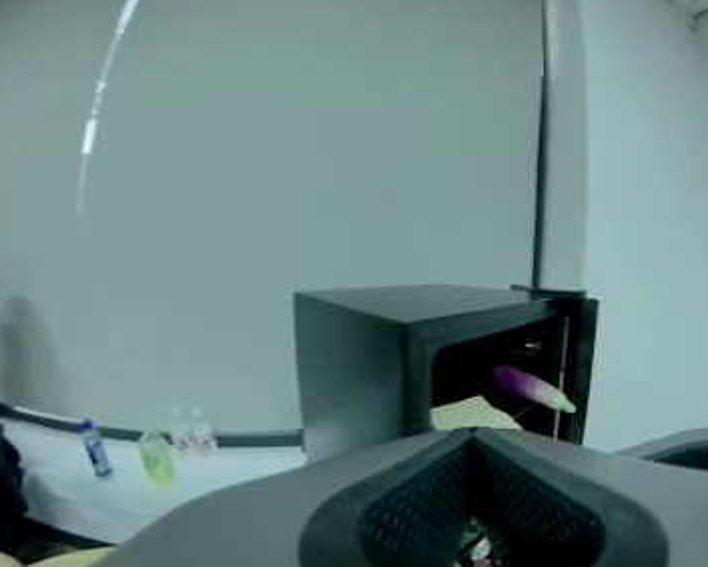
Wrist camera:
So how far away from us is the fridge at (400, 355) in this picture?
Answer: 0.296 m
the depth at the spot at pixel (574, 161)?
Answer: 0.843 m
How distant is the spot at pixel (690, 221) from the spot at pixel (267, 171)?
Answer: 1.733 m
